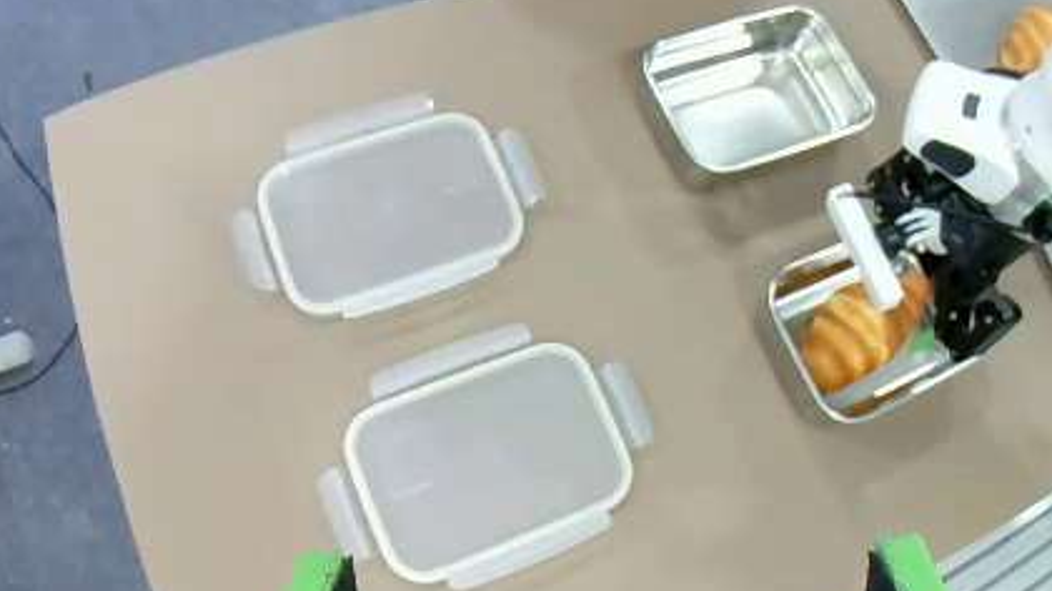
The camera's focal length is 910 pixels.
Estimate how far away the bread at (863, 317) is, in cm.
71.0
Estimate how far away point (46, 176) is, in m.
1.467
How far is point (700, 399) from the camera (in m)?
0.679
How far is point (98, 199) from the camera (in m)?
0.625
